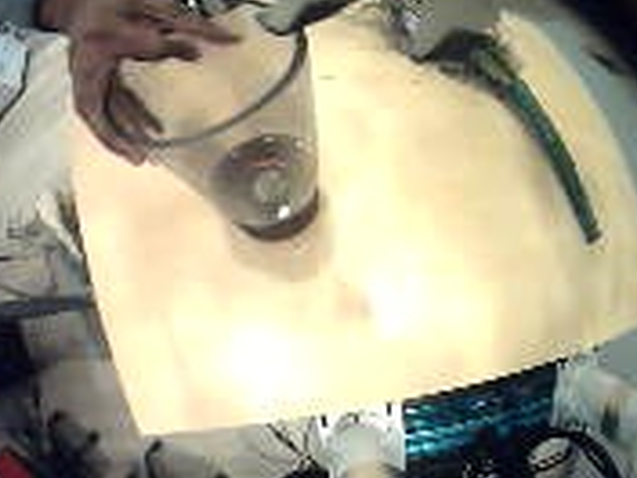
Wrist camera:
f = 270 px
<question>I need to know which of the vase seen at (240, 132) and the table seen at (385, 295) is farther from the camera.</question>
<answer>the table</answer>
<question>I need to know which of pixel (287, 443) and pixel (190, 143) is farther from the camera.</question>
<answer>pixel (287, 443)</answer>
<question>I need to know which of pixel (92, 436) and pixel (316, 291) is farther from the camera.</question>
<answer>pixel (92, 436)</answer>
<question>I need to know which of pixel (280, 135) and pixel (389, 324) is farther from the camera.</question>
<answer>pixel (389, 324)</answer>
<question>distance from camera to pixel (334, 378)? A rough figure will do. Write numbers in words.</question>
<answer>thirty-four centimetres</answer>
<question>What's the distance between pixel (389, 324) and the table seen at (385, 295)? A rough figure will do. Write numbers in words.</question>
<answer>four centimetres</answer>
